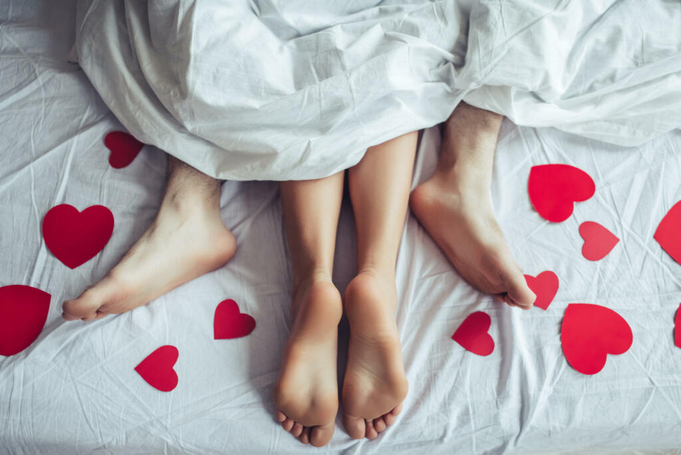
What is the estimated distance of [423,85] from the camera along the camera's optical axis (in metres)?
0.87

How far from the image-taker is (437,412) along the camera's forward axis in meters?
0.76

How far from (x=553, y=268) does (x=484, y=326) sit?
173 millimetres

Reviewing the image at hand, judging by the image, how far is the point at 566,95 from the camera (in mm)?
926

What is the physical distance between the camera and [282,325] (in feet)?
2.71

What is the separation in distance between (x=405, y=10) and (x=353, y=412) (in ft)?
2.28

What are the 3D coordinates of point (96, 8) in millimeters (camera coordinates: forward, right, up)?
(957, -476, 426)

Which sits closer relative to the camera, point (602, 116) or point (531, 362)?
point (531, 362)

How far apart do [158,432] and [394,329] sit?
388mm

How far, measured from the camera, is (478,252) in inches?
32.6

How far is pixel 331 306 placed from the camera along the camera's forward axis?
736 mm

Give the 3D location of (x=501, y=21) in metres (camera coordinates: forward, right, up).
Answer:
(0.86, 0.28, 0.36)

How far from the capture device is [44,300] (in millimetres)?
823

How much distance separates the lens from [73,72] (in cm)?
103

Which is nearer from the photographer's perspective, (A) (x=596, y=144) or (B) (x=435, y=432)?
(B) (x=435, y=432)

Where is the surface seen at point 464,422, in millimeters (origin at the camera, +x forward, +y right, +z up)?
(761, 192, -302)

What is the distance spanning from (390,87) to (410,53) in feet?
0.27

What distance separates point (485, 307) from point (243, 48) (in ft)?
1.94

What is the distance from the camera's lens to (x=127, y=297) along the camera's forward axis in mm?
784

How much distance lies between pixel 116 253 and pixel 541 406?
754mm
